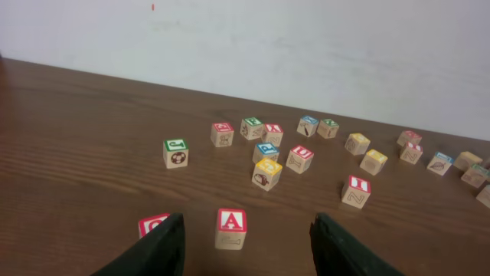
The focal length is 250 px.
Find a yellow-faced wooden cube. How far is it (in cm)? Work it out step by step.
Pixel: (357, 142)
Opposite edges: (352, 154), (362, 134)
Size in pixels = √((362 − 352)² + (154 − 134)²) = 22 px
True size ≈ 4.1 cm
Depth = focal length × true size / size in pixels = 250 × 4.1 / 22 = 46.6 cm
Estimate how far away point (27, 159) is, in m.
0.322
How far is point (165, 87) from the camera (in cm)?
59.3
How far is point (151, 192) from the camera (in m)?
0.315
